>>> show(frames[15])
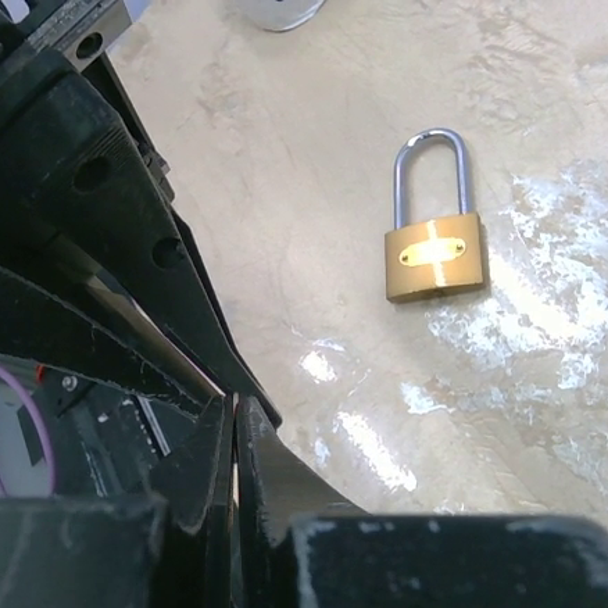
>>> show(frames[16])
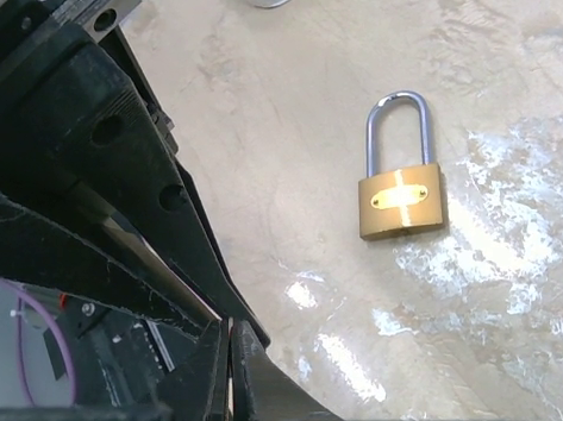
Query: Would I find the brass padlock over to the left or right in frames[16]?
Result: Right
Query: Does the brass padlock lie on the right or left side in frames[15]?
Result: Right
